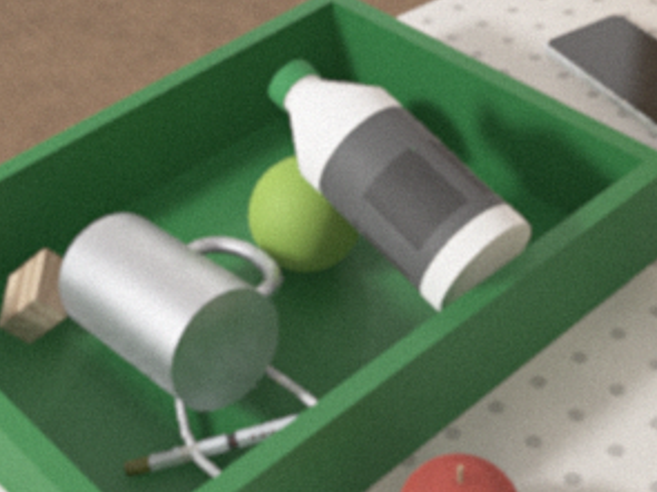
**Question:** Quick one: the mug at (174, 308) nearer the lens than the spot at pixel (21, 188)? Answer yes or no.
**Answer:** yes

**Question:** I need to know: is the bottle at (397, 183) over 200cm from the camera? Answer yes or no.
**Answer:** no

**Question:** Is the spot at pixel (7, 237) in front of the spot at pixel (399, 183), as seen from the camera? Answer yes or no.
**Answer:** no

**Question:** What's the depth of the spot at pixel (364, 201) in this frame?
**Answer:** 71.2cm

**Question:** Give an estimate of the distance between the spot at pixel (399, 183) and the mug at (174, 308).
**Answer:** 13.9cm

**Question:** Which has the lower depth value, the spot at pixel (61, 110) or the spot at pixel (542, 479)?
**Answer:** the spot at pixel (542, 479)

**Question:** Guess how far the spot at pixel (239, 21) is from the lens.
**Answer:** 236.4cm

